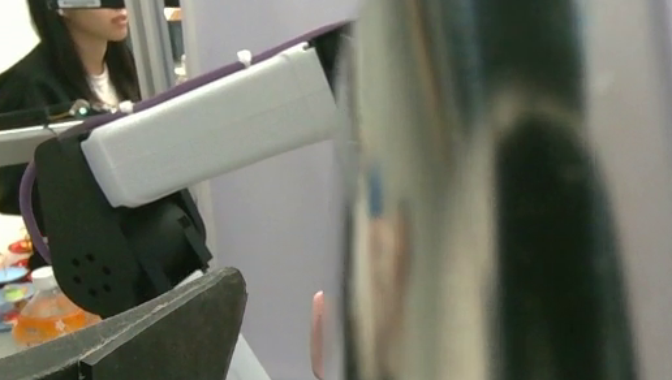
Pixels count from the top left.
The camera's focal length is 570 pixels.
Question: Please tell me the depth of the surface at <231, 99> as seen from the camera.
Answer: approx. 13.8in

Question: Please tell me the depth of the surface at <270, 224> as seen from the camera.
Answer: approx. 29.9in

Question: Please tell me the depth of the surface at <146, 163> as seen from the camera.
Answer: approx. 15.1in

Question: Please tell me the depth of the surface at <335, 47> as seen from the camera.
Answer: approx. 12.5in

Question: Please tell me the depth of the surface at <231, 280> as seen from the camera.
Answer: approx. 5.4in

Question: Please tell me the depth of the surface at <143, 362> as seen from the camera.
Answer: approx. 4.0in

